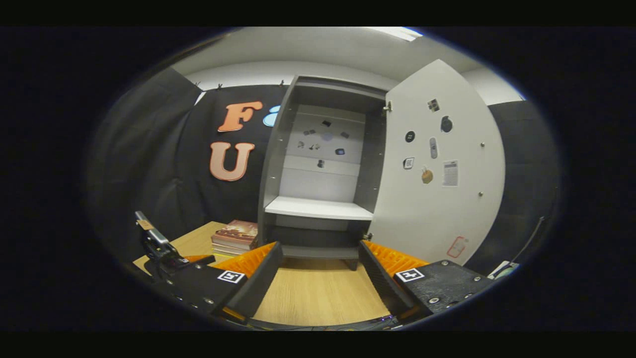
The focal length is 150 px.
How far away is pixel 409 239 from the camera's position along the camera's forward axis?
1.033 feet

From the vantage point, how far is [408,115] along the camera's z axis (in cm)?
34.5

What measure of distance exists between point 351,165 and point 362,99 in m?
0.402

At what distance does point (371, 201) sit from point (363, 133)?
446mm

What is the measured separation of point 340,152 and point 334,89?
1.257ft

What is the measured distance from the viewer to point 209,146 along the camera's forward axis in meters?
0.834

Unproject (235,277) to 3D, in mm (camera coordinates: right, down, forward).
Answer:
(-52, 61, 66)

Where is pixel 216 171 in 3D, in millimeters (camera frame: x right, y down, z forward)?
(-742, -163, 891)

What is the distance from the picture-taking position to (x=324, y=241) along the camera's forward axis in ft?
2.167

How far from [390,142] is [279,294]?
707 millimetres

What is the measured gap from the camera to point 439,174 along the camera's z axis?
245mm

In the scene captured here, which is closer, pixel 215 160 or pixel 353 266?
pixel 353 266

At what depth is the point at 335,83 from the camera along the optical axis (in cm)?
44.6

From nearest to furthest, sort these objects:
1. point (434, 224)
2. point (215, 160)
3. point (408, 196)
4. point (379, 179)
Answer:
1. point (434, 224)
2. point (408, 196)
3. point (379, 179)
4. point (215, 160)

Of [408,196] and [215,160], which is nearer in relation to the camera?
[408,196]

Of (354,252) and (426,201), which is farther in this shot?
(354,252)

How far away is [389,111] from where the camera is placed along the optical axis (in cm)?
45.0

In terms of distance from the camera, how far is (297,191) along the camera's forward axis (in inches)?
30.60

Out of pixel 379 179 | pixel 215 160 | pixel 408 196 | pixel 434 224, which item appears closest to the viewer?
pixel 434 224

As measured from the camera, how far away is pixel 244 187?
37.26 inches

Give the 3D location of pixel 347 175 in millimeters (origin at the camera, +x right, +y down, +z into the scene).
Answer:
(155, -95, 788)

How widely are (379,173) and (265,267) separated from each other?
1.836ft

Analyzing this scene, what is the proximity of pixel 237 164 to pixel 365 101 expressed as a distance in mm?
896
